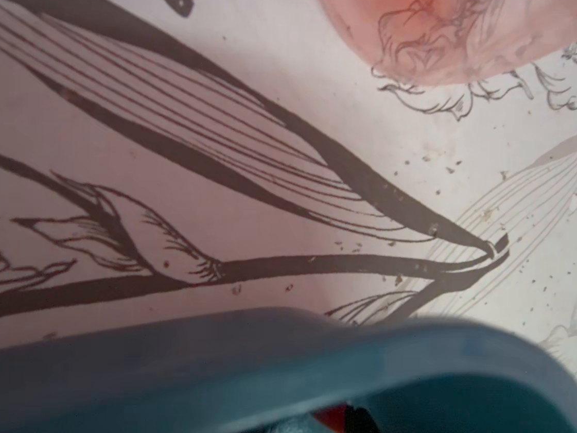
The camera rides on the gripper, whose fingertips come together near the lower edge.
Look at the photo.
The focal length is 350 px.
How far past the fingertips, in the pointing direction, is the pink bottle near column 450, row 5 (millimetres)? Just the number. 76
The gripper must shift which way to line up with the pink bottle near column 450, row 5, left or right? right
